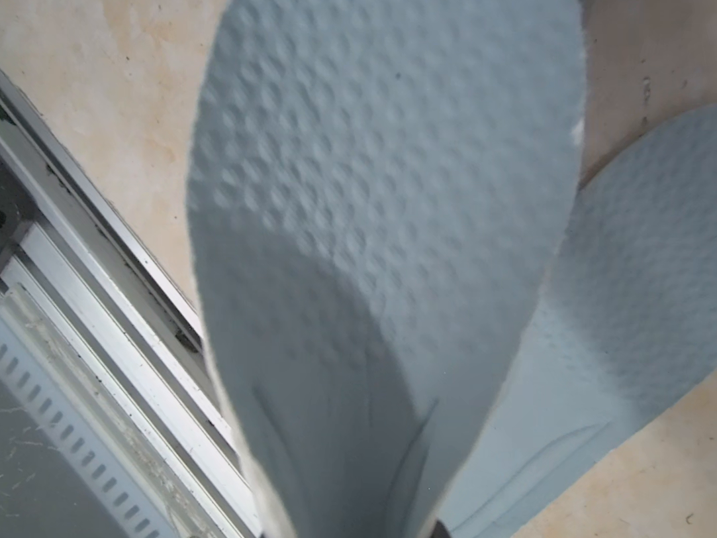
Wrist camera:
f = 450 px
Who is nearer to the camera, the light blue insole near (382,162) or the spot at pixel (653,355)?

the light blue insole near (382,162)

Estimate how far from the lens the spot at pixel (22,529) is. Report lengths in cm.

approx. 32.6 centimeters

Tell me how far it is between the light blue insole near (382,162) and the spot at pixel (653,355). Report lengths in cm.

approx. 17.5 centimeters

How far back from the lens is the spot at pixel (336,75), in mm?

approx. 69 millimeters

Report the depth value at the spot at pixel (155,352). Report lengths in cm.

approx. 26.2 centimeters

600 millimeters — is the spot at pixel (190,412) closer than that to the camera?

yes

